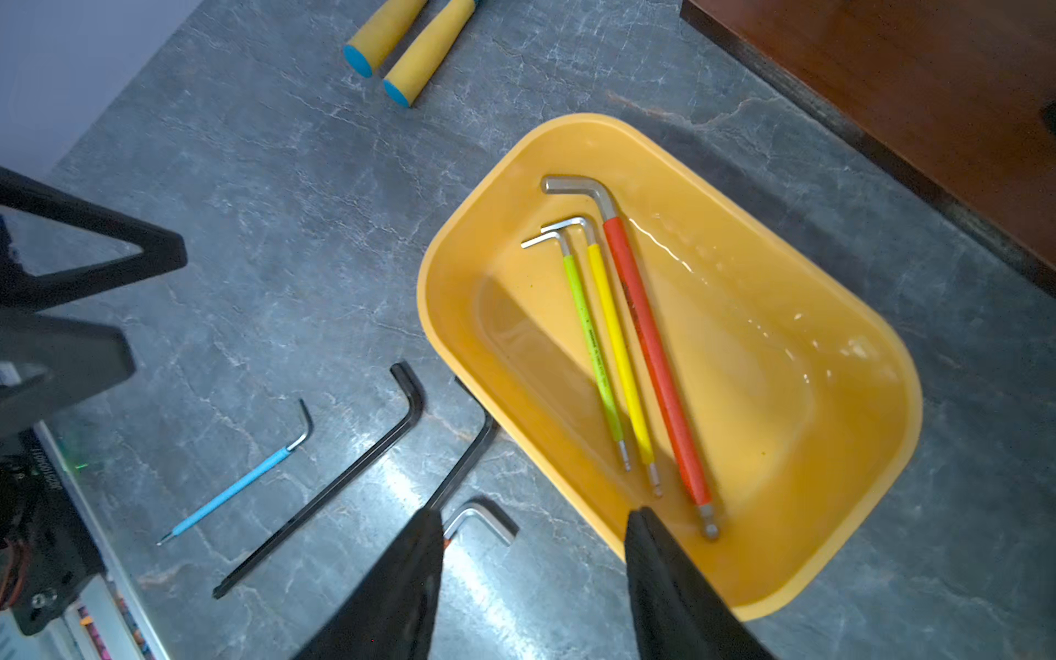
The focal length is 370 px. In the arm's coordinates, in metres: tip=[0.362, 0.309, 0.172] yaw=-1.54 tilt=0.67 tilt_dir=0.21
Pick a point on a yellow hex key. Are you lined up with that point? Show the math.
Yellow hex key: at (621, 360)
Spot straight below the gripper: (557, 469)
Gap right in the image ≈ 0.039 m
Gap up in the image ≈ 0.057 m
Image right, in the arm's axes = (cos(yaw), sin(yaw)) = (cos(-1.54), sin(-1.54)) = (0.031, -1.000)
Image up, in the arm's axes = (-sin(yaw), cos(yaw)) = (1.000, 0.031)
Move = gap right × image right + gap up × image up = 0.039 × (0.031, -1.000) + 0.057 × (1.000, 0.031) = (0.058, -0.037) m
Goal = tip + move = (0.362, 0.309) + (0.058, -0.037) = (0.420, 0.272) m
Distance to move = √(0.058² + (-0.037)²) = 0.069 m
Lined up (within 0.02 m)? 0.069 ≥ 0.02, so no
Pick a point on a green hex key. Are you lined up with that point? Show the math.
Green hex key: at (590, 342)
Spot straight below the gripper: (557, 469)
Gap right in the image ≈ 0.019 m
Gap up in the image ≈ 0.068 m
Image right, in the arm's axes = (cos(yaw), sin(yaw)) = (cos(-1.54), sin(-1.54)) = (0.031, -1.000)
Image up, in the arm's axes = (-sin(yaw), cos(yaw)) = (1.000, 0.031)
Move = gap right × image right + gap up × image up = 0.019 × (0.031, -1.000) + 0.068 × (1.000, 0.031) = (0.069, -0.017) m
Goal = tip + move = (0.362, 0.309) + (0.069, -0.017) = (0.431, 0.292) m
Distance to move = √(0.069² + (-0.017)²) = 0.071 m
Lined up (within 0.02 m)? 0.071 ≥ 0.02, so no
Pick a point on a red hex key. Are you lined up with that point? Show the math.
Red hex key: at (658, 366)
Spot straight below the gripper: (557, 469)
Gap right in the image ≈ 0.062 m
Gap up in the image ≈ 0.052 m
Image right, in the arm's axes = (cos(yaw), sin(yaw)) = (cos(-1.54), sin(-1.54)) = (0.031, -1.000)
Image up, in the arm's axes = (-sin(yaw), cos(yaw)) = (1.000, 0.031)
Move = gap right × image right + gap up × image up = 0.062 × (0.031, -1.000) + 0.052 × (1.000, 0.031) = (0.054, -0.060) m
Goal = tip + move = (0.362, 0.309) + (0.054, -0.060) = (0.416, 0.249) m
Distance to move = √(0.054² + (-0.060)²) = 0.081 m
Lined up (within 0.02 m)? 0.081 ≥ 0.02, so no
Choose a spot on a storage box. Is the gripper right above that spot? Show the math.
Storage box: at (799, 353)
Spot straight below the gripper: (557, 469)
Gap right in the image ≈ 0.146 m
Gap up in the image ≈ 0.060 m
Image right, in the arm's axes = (cos(yaw), sin(yaw)) = (cos(-1.54), sin(-1.54)) = (0.031, -1.000)
Image up, in the arm's axes = (-sin(yaw), cos(yaw)) = (1.000, 0.031)
Move = gap right × image right + gap up × image up = 0.146 × (0.031, -1.000) + 0.060 × (1.000, 0.031) = (0.065, -0.144) m
Goal = tip + move = (0.362, 0.309) + (0.065, -0.144) = (0.427, 0.165) m
Distance to move = √(0.065² + (-0.144)²) = 0.158 m
Lined up (within 0.02 m)? 0.158 ≥ 0.02, so no
